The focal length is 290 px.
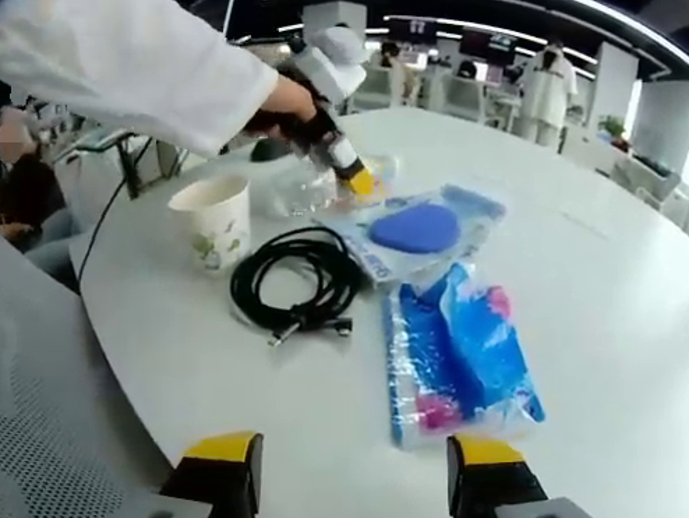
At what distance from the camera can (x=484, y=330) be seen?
0.21 meters

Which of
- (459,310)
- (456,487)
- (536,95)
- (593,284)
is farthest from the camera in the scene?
(536,95)

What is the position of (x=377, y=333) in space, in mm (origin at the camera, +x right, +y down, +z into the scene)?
(25, 56, 218)

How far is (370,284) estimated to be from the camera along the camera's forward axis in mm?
259

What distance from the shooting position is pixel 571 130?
2101 millimetres

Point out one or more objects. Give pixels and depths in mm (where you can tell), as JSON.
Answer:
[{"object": "table", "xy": [642, 353]}, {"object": "black cable", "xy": [296, 281]}, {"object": "blue packet", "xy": [460, 356], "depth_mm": 172}]

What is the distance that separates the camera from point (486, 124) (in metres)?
2.35

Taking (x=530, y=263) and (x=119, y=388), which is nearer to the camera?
(x=119, y=388)

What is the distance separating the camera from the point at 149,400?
0.16 metres

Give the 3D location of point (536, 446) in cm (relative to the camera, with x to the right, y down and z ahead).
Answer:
(13.0, 12.1, 13.7)

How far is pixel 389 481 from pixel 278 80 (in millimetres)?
297

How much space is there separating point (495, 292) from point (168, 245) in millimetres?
358

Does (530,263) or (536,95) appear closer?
(530,263)

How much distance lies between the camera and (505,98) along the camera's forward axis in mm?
2514

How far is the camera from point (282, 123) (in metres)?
0.27

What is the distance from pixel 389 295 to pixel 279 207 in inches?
7.33

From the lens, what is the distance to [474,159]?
566 millimetres

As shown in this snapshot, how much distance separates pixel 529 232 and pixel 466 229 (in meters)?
0.12
